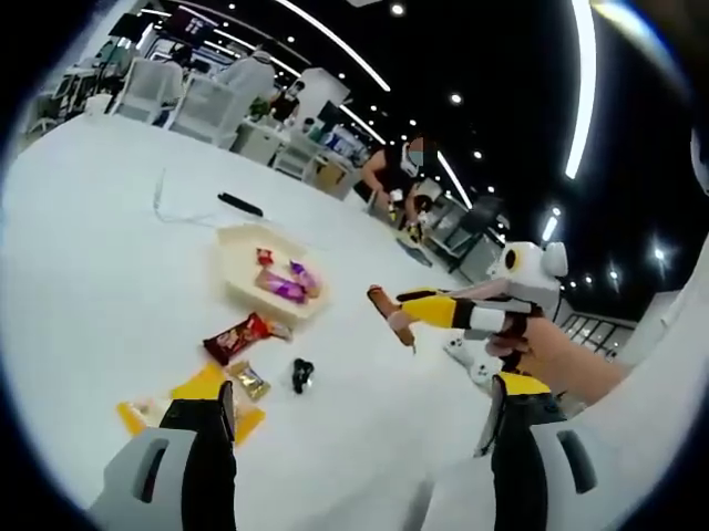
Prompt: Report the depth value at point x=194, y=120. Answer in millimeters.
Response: 1064

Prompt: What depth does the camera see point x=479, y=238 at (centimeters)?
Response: 187.3

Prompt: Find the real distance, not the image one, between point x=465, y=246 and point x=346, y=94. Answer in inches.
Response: 192.0

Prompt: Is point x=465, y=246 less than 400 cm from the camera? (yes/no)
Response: yes

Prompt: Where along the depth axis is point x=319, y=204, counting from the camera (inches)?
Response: 37.1

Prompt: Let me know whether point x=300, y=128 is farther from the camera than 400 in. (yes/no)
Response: no

